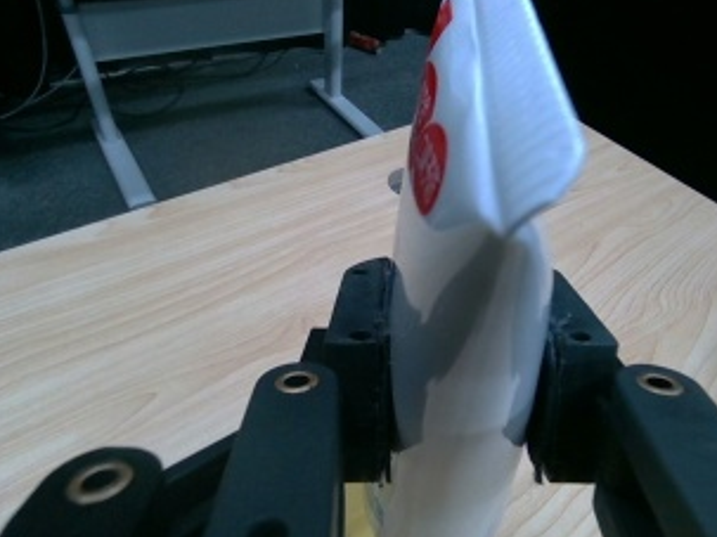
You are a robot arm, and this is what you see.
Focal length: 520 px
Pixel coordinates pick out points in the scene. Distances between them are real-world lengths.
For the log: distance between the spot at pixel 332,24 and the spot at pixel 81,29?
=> 2.4 ft
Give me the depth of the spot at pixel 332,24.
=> 5.6 ft
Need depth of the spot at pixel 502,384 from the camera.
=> 0.2 ft
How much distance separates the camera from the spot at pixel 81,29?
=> 4.5 ft
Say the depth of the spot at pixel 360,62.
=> 6.8 ft
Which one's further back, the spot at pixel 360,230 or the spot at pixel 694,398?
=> The spot at pixel 360,230
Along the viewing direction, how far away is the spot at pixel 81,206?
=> 4.6 ft
